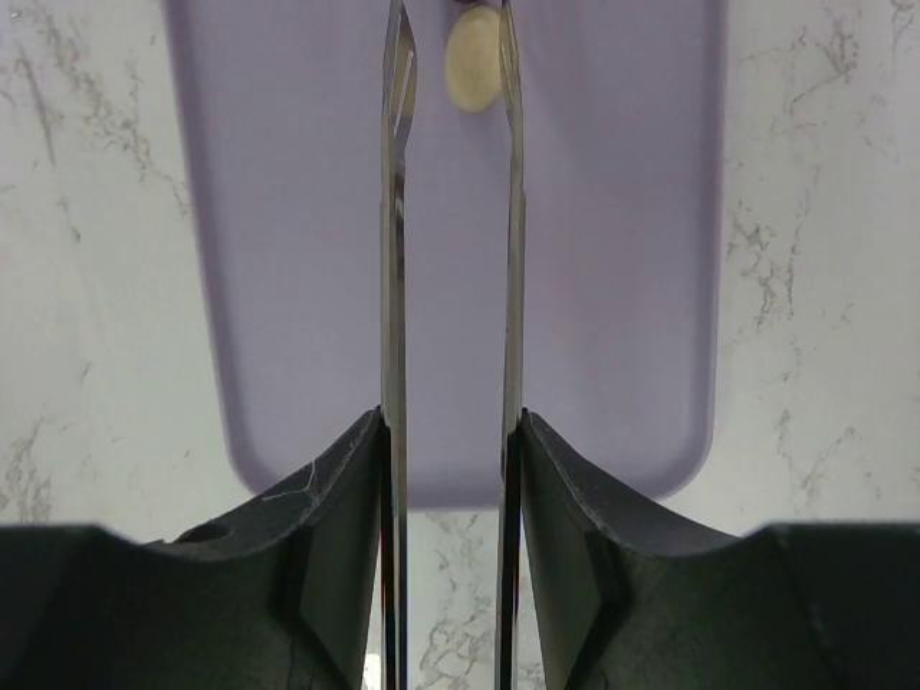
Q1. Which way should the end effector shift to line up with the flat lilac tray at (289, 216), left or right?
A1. Left

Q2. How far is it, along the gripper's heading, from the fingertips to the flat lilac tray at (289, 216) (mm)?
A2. 124 mm

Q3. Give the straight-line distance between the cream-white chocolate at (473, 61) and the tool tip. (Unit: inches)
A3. 6.0 in

